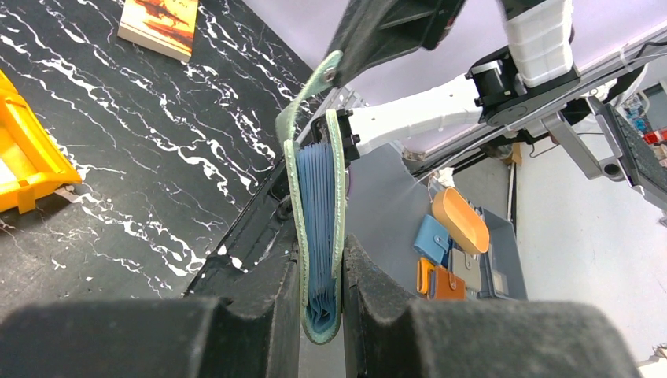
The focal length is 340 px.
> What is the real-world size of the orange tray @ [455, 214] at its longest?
20 centimetres
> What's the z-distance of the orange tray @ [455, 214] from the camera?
85 centimetres
